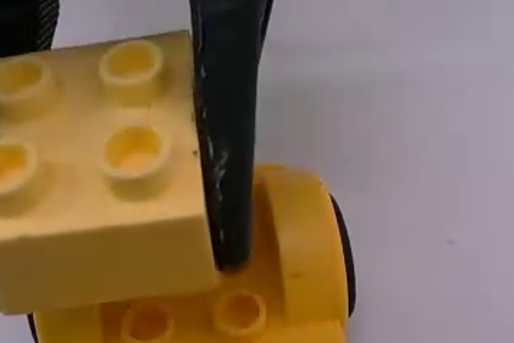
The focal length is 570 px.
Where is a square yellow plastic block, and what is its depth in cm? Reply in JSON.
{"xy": [79, 209], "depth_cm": 7.1}
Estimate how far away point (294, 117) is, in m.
0.17
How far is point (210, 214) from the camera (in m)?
0.08
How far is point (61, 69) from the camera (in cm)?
8.6
